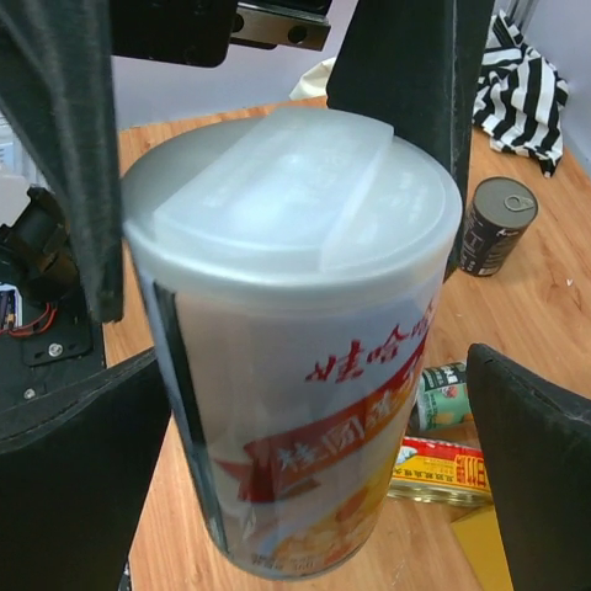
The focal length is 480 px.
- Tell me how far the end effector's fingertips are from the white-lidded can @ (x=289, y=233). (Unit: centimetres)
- Approximately 7.9 centimetres
